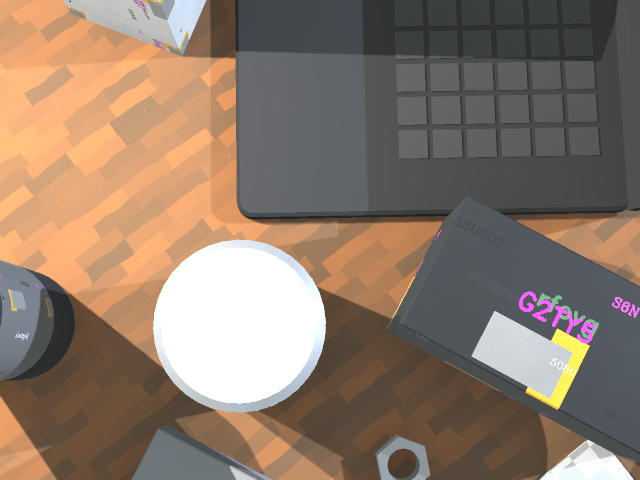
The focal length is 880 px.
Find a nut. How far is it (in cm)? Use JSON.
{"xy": [402, 444], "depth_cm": 46.0}
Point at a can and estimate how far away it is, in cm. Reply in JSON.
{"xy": [239, 326], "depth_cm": 37.2}
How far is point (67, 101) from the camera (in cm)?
49.7
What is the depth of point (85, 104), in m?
0.497
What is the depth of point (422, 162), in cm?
48.3
